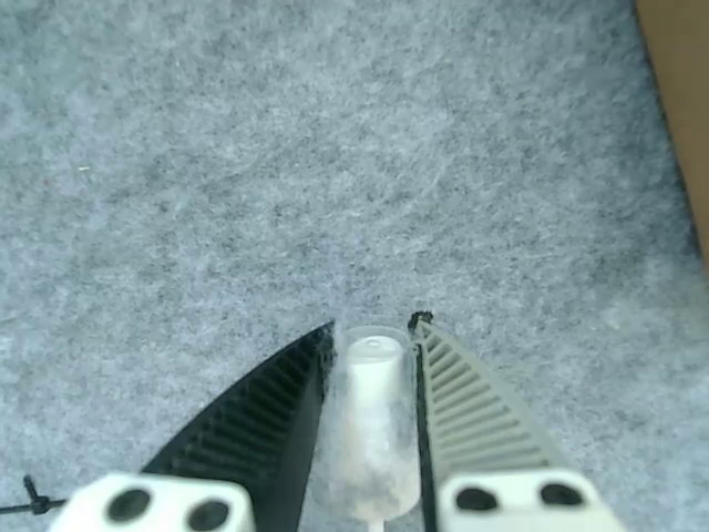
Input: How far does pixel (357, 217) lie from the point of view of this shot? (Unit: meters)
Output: 0.133 meters.
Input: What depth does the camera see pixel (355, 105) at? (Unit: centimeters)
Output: The depth is 12.4 centimeters.
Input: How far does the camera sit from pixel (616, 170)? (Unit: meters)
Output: Roughly 0.123 meters.
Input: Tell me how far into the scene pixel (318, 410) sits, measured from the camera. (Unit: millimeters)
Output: The depth is 121 millimeters.
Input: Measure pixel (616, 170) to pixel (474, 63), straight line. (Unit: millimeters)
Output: Straight line: 44 millimeters.
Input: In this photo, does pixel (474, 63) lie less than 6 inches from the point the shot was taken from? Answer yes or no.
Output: Yes.
